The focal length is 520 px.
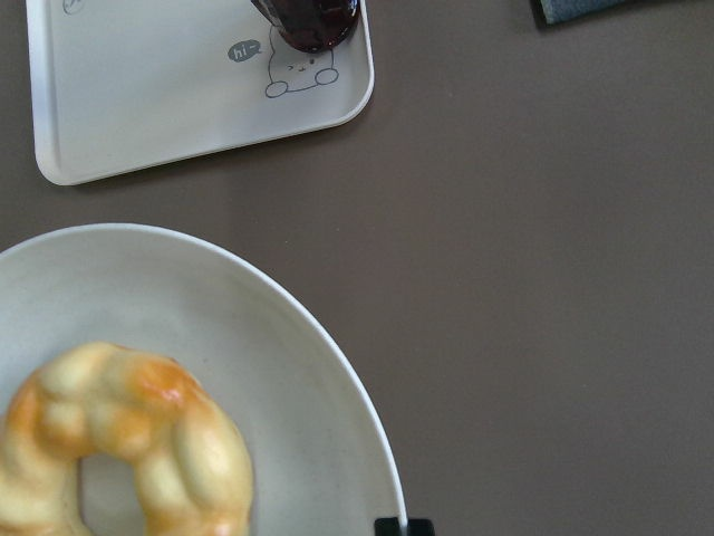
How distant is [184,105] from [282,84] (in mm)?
86

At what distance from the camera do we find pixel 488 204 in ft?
1.14

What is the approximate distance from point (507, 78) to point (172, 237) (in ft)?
0.87

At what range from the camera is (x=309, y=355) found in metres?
0.17

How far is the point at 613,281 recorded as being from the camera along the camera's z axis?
0.32 metres

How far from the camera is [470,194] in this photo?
0.35 m

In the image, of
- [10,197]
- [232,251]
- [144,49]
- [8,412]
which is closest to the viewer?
[8,412]

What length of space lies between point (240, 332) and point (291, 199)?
21.8 centimetres

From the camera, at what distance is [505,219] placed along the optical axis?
0.34 m

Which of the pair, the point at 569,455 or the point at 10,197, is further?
the point at 10,197

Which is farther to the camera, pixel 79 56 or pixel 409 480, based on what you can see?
pixel 79 56

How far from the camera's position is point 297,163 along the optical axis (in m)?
0.39

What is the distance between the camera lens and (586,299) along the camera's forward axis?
32.7 cm

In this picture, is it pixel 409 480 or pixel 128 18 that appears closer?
pixel 409 480

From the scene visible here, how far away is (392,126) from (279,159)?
89 millimetres

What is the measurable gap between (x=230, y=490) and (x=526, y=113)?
291 millimetres

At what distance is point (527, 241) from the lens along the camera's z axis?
13.33 inches

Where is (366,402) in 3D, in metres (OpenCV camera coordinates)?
(0.003, 0.044, 0.166)

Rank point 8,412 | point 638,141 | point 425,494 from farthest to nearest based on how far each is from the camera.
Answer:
point 425,494 > point 638,141 > point 8,412

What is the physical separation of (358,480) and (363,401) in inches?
1.07

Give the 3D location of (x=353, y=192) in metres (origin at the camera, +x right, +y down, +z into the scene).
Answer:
(-0.004, -0.053, 0.374)

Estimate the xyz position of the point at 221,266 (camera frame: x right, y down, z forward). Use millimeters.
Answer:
(-46, 0, 174)

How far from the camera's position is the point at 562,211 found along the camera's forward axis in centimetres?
33.3
